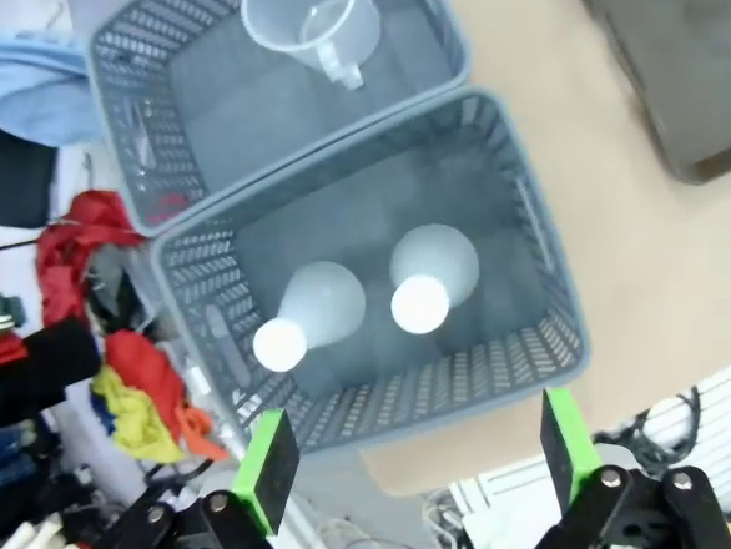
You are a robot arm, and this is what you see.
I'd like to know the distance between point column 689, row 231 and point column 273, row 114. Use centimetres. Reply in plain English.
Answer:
Approximately 44.1 cm.
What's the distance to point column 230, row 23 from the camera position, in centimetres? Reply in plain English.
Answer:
Close to 42.9 cm.
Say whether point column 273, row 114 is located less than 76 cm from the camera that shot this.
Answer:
Yep.
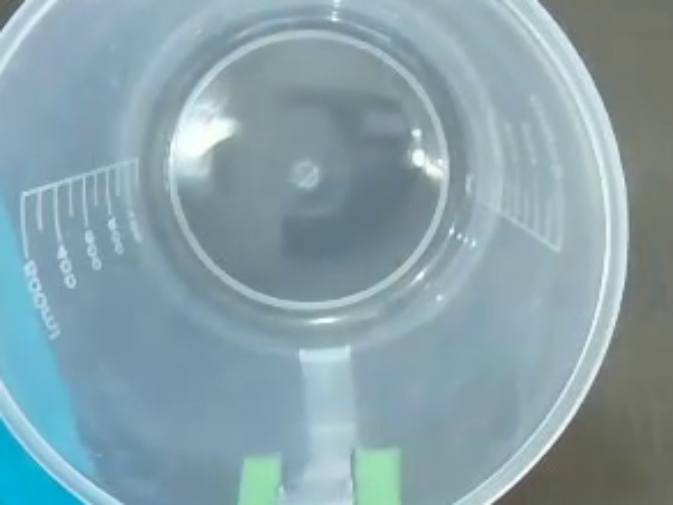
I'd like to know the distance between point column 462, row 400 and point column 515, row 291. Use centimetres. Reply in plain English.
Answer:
Approximately 2.2 cm.
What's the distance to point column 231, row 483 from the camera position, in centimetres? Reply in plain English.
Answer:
Close to 12.9 cm.
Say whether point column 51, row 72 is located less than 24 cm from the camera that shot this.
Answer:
Yep.
